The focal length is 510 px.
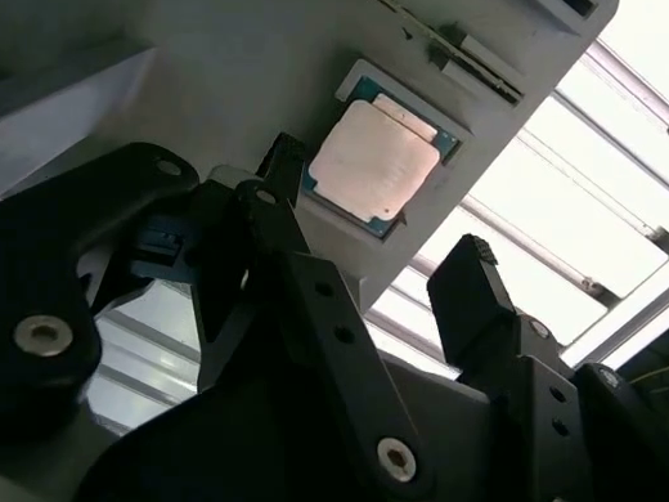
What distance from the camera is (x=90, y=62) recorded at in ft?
0.543

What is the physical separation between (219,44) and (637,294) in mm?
236

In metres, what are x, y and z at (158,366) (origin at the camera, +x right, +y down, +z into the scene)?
(-0.099, 0.065, 0.291)

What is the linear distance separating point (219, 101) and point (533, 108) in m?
0.129

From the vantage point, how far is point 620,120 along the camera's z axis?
0.217 metres

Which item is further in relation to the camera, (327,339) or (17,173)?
(17,173)

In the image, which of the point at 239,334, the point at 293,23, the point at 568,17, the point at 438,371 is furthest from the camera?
the point at 438,371

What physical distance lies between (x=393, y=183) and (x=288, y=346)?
0.446ft

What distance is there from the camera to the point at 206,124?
0.213 meters

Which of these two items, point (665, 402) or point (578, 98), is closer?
point (578, 98)

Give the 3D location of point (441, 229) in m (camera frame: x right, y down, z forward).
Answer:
(0.051, -0.010, 0.243)

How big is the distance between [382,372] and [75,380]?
42mm

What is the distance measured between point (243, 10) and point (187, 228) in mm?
122

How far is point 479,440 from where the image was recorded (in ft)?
0.275

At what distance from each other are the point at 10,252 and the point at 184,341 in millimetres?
219

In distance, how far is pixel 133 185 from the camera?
0.320 feet

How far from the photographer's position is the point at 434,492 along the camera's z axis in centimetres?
6.3

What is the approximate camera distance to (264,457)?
68 mm

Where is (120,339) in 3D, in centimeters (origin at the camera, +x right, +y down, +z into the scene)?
(-11.7, 4.8, 28.2)

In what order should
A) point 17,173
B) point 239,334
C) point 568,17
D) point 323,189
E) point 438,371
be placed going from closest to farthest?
1. point 239,334
2. point 17,173
3. point 568,17
4. point 323,189
5. point 438,371

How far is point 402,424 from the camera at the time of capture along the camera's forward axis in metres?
0.070

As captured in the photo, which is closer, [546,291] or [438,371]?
[546,291]

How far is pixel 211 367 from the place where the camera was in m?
0.103
